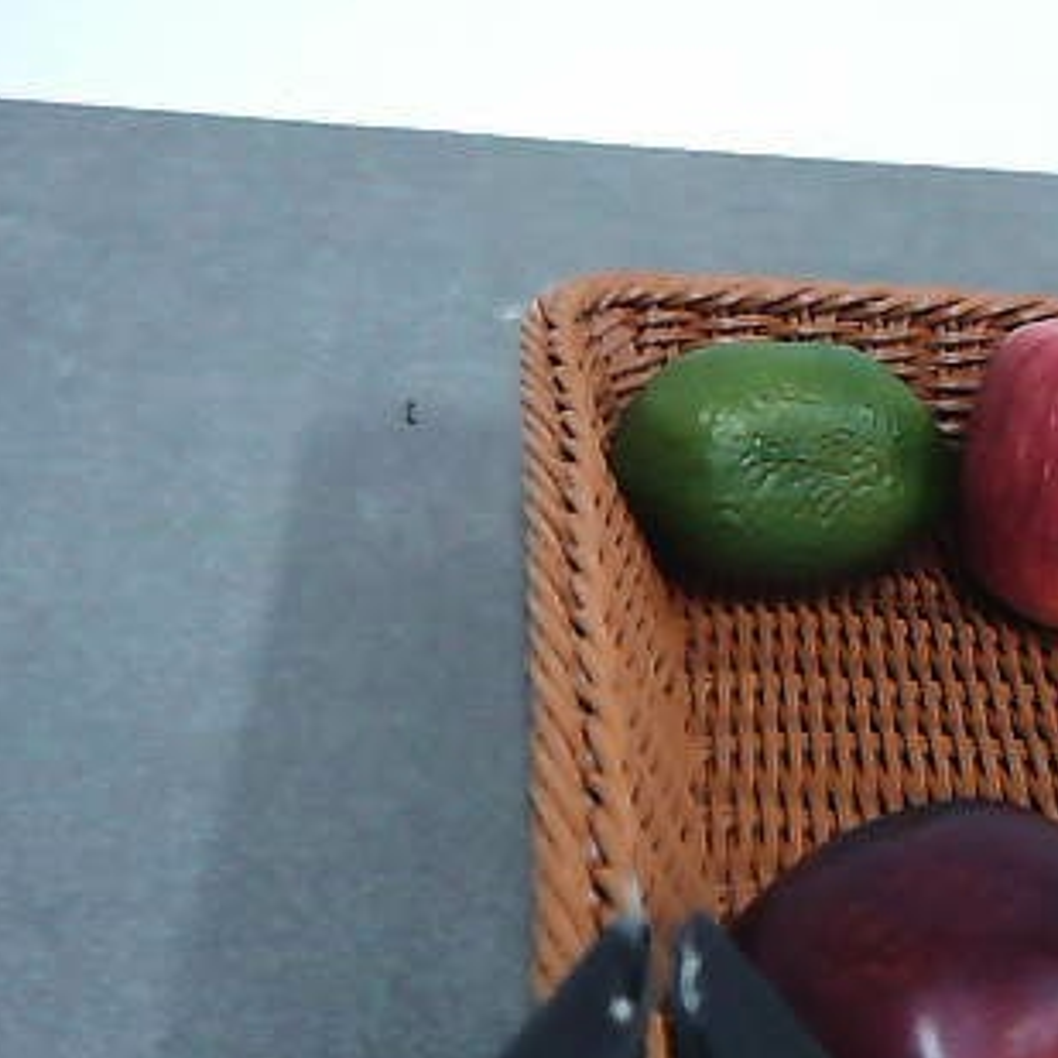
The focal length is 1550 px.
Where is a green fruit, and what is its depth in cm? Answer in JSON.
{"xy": [778, 460], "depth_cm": 34.6}
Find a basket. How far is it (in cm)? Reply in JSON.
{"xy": [717, 731], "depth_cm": 32.7}
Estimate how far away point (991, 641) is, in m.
0.367
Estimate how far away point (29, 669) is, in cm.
33.5
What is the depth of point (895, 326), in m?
0.409
